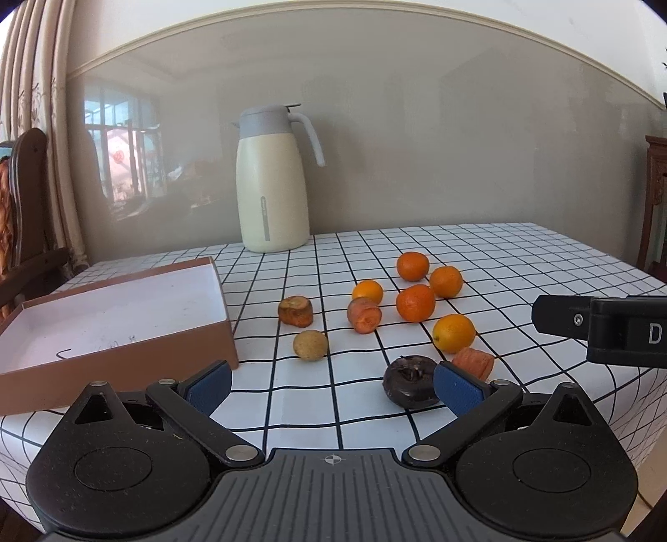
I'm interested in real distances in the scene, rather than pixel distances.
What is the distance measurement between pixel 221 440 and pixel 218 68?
741 mm

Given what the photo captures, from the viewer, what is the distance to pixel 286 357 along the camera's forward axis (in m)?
0.263

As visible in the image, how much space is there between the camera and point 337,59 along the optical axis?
0.549 meters

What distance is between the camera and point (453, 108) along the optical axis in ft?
1.975

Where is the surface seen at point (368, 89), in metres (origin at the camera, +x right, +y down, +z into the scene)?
(0.076, -0.434, 0.581)

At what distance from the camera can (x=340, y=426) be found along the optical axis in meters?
0.187

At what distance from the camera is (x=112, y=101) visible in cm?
51.9

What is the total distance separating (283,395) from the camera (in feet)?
0.715

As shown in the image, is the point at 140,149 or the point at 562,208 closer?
the point at 140,149

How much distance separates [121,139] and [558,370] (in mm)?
896

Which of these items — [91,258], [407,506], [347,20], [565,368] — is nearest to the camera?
[407,506]

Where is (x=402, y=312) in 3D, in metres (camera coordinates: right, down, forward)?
(0.066, 0.024, 0.295)

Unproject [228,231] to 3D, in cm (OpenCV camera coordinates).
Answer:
(-24.0, -12.9, 67.4)

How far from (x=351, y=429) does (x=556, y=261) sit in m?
0.457

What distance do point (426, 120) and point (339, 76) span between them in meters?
0.217

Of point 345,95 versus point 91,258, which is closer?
point 345,95

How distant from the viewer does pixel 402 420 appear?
18.5cm

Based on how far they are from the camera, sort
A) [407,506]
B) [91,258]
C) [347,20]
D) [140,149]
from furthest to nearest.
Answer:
[91,258] > [140,149] > [347,20] > [407,506]

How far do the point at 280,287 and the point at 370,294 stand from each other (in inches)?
5.48

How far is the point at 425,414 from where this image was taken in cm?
18.8

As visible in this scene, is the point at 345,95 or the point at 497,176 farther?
the point at 497,176

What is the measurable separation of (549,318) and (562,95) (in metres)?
0.911

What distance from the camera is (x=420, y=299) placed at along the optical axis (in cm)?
28.8
